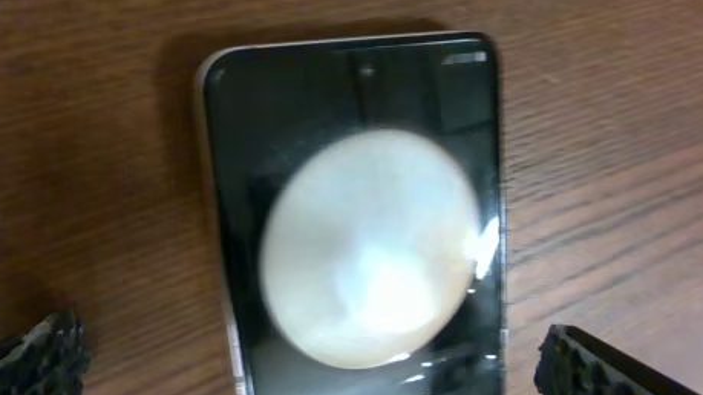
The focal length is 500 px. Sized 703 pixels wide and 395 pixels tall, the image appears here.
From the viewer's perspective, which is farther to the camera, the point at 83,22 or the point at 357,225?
the point at 357,225

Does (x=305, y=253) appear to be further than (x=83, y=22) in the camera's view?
Yes

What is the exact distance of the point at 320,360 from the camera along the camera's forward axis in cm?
11.3

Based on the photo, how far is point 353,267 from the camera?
112mm

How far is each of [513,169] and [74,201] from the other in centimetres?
10.7

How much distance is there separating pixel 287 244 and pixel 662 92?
129mm

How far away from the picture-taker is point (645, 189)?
16.3 cm

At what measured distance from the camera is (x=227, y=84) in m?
0.09

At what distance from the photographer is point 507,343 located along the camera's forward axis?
14.8 centimetres

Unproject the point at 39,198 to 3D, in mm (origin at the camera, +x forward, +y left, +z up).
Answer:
(87, 57, 0)

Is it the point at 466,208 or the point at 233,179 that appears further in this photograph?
the point at 466,208

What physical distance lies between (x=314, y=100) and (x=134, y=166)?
38 millimetres

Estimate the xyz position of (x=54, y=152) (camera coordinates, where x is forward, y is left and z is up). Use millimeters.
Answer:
(87, 54, 8)

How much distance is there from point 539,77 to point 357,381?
9.1 centimetres

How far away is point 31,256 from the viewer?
0.09 m

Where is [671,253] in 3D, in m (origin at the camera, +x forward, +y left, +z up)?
(0.175, -0.108, -0.019)

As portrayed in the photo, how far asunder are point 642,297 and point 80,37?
0.18 m

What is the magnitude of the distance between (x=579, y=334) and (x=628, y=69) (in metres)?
0.09

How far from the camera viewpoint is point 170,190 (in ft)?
0.32

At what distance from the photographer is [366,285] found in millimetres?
114

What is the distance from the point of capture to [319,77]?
99 mm
